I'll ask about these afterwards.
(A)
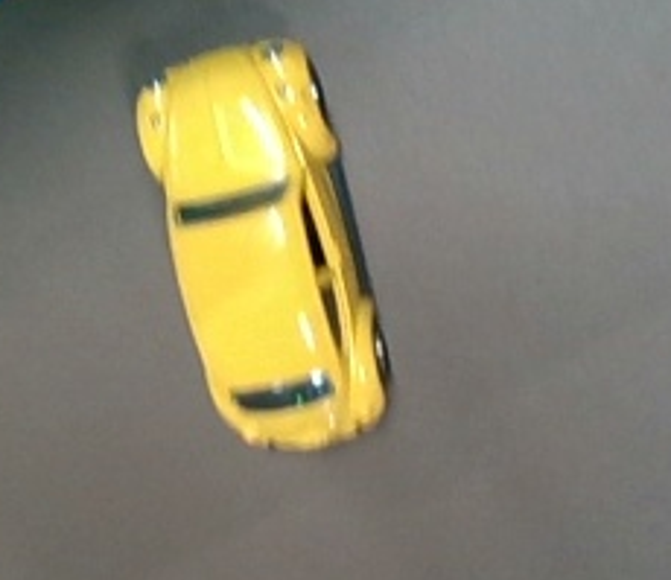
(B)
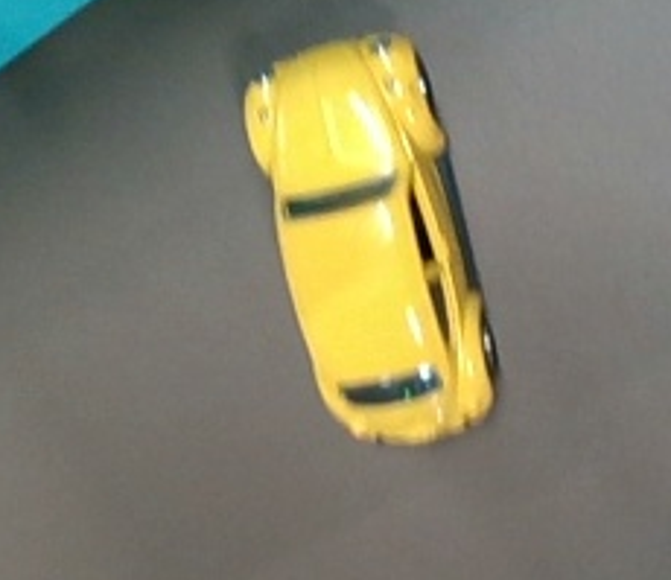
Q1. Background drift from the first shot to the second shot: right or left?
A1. right

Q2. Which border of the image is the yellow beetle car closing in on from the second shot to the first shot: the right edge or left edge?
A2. left edge

